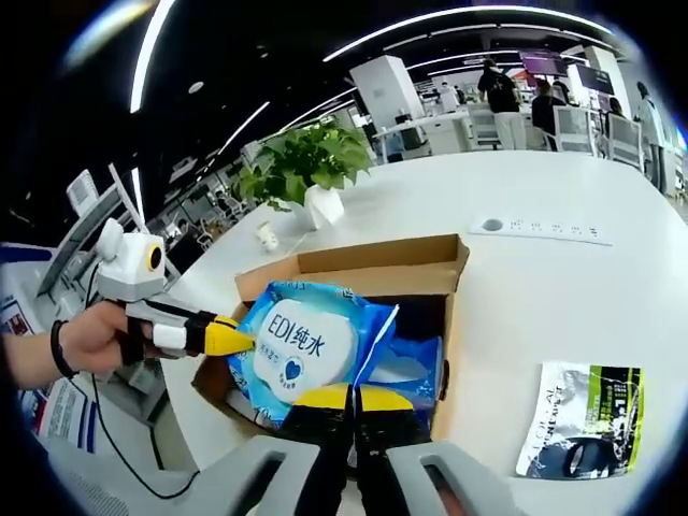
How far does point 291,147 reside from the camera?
18.56 inches

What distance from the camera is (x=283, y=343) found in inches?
6.03

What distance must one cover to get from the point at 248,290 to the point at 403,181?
23.97 inches

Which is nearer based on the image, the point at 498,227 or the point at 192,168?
the point at 498,227

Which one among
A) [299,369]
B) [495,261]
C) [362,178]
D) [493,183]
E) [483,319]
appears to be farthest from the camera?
[362,178]

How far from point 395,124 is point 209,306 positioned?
210.83 inches

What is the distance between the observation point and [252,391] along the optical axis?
0.477 ft

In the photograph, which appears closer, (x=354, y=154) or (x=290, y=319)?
(x=290, y=319)

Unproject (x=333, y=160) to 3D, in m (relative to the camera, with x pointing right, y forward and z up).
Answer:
(-0.049, 0.525, 0.297)

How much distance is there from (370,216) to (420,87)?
243.94 inches

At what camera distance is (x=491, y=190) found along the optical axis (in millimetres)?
445

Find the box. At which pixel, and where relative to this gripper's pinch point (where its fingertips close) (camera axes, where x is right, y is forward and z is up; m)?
(366, 263), offset (0.010, 0.251, 0.077)

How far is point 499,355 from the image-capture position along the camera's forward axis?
7.66 inches

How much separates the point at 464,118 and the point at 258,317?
134.65 inches

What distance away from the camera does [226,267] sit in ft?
2.608

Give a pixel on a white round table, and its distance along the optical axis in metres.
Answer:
(538, 290), 0.221 metres

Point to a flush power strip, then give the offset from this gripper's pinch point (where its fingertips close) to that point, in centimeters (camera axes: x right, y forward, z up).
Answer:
[538, 228], offset (31.2, 16.7, 14.1)

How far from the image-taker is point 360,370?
0.116m

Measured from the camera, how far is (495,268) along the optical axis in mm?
282

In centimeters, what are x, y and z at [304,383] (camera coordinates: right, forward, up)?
(-2.9, 12.7, -6.5)
